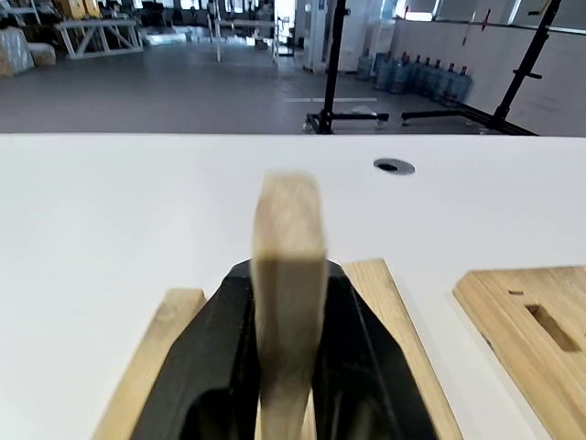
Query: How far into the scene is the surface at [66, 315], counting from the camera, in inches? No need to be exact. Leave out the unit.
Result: 8
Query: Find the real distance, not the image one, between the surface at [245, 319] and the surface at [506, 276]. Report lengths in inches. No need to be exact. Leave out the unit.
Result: 9
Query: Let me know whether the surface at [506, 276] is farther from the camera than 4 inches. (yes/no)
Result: Yes
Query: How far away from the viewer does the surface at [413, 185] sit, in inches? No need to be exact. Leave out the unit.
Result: 14
